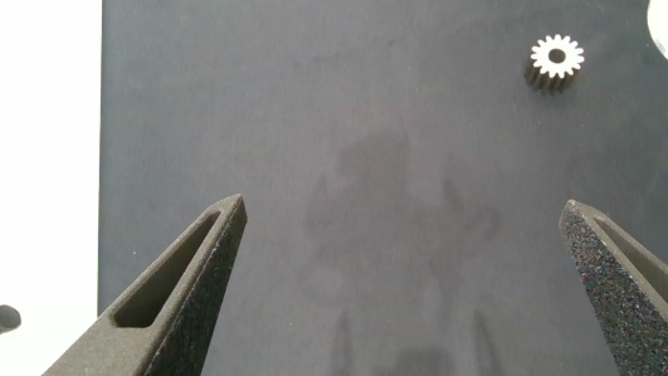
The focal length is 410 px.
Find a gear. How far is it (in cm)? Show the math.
Location: (555, 59)
Endpoints: (547, 88), (562, 38)
Size in pixels = √((562 − 547)² + (88 − 38)²) = 52 px
Physical size ≈ 4.2 cm
Distance = focal length × physical size ÷ size in pixels = 410 × 4.2 ÷ 52 = 33.1 cm
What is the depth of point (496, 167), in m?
0.356
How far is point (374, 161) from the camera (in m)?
0.370
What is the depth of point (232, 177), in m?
0.380
